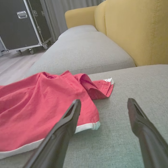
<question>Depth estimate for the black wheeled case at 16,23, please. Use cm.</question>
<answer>Approximately 225.2 centimeters.</answer>
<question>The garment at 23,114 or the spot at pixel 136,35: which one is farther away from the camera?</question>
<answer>I think the spot at pixel 136,35.</answer>
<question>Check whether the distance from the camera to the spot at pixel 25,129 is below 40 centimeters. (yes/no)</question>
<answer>yes</answer>
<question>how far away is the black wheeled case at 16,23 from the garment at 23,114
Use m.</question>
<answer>I'd say 2.557 meters.</answer>
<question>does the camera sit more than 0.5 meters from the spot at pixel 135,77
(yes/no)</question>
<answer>no</answer>
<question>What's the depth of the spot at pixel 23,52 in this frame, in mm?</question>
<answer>Roughly 2836 millimeters from the viewpoint.</answer>
